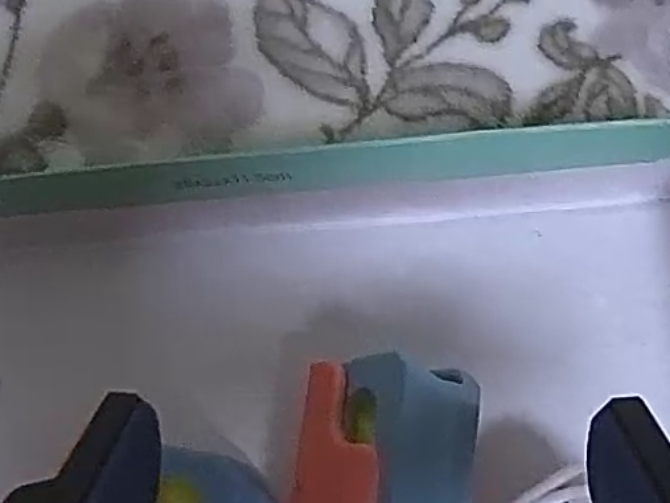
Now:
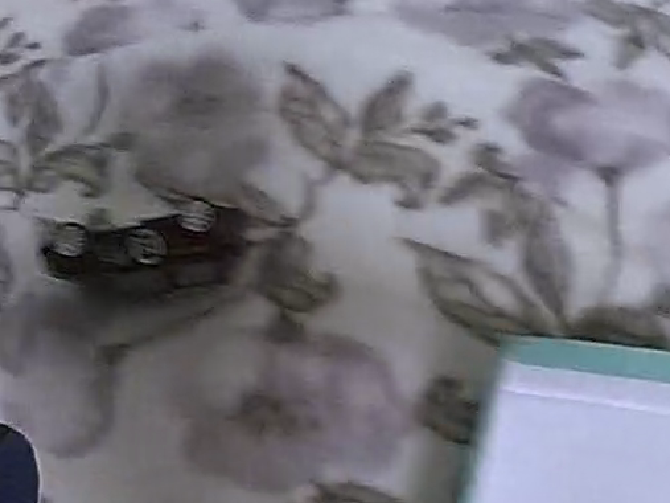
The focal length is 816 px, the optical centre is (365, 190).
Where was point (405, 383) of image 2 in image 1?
out of view
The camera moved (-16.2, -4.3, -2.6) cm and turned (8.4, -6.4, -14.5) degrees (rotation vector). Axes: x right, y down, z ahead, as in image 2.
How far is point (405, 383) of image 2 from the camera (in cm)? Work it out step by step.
Same point in image 1: out of view, so can't triangulate
Depth by eye: about 25.4 cm
